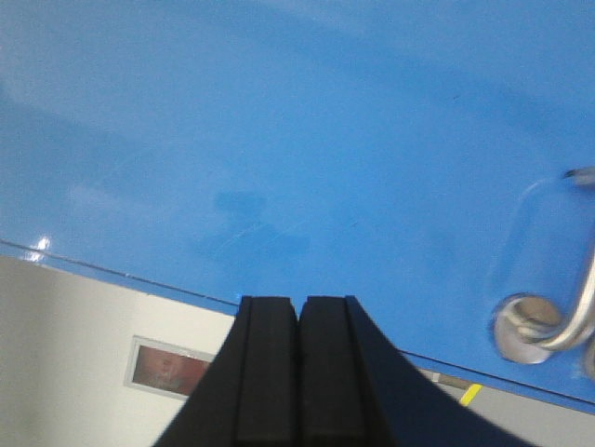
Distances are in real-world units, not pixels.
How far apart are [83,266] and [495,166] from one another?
262 millimetres

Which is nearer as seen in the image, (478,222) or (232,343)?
(232,343)

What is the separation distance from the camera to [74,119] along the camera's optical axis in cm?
28.4

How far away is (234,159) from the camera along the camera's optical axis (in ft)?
0.938

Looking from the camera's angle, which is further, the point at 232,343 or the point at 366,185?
the point at 366,185

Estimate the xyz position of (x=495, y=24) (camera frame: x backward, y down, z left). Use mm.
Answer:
(-287, -114, -124)

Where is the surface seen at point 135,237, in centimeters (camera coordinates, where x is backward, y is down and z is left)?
(-28.2, 1.7, 9.8)

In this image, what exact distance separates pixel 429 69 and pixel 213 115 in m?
0.137

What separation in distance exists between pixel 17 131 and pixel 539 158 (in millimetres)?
323

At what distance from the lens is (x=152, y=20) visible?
285 mm

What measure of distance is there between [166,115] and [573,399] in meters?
0.307

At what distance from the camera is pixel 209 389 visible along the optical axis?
79mm

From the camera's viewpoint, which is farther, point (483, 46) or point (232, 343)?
point (483, 46)

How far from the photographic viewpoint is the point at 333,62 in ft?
0.942

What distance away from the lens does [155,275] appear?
28.3 centimetres

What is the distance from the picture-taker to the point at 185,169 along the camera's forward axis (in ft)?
0.934

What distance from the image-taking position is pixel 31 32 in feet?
0.928

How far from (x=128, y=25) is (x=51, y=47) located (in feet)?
0.159

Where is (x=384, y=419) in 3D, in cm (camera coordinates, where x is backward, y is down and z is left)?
(-6.6, 3.0, -1.3)

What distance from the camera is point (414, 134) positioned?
0.288 meters

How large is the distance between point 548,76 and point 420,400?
282mm
